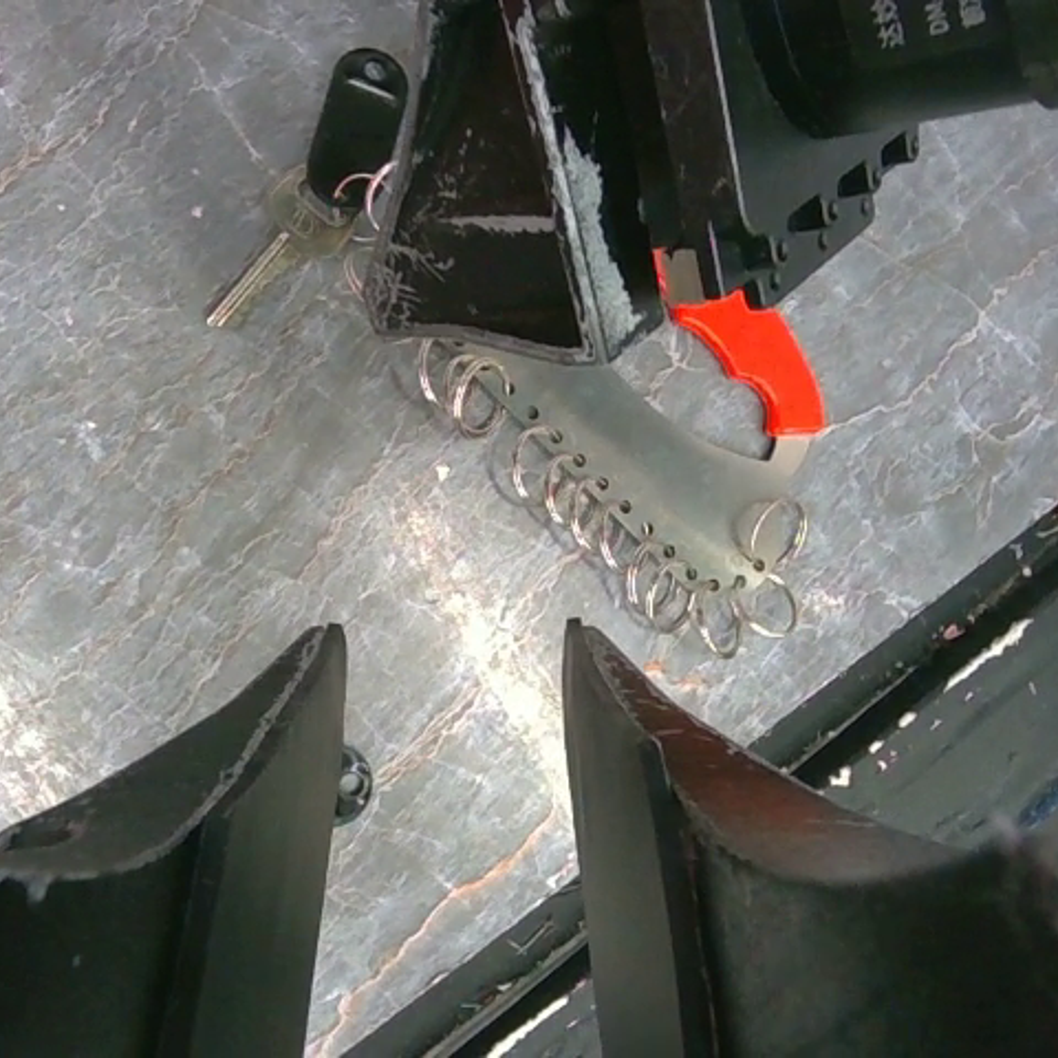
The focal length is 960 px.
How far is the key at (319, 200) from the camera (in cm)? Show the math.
True size: about 2.2 cm
Endpoints: (280, 181), (353, 218)
Apparent size = sqrt((353 - 280)^2 + (218 - 181)^2) = 82 px
Distance from the camera = focal length * true size / apparent size = 960 * 2.2 / 82 = 25.8 cm
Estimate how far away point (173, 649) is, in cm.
25.0
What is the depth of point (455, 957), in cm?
27.2
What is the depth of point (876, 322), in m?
0.318
